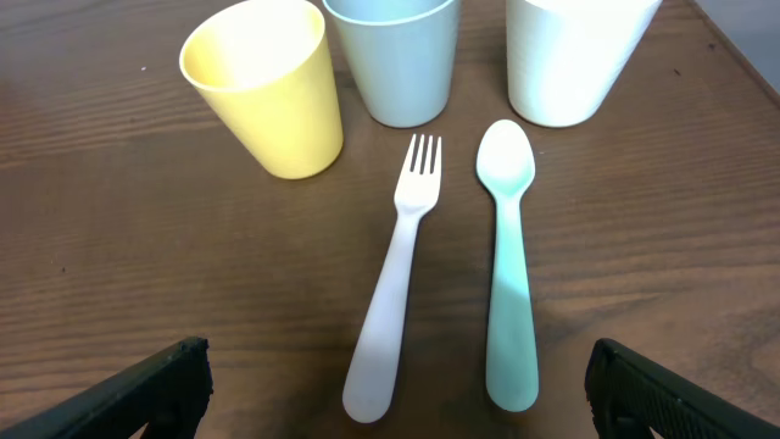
Give the horizontal offset in the image from the fingertips to the spoon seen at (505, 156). Round it.

7 centimeters to the right

What's the approach distance from the fingertips to the spoon? Round it.

16 centimeters

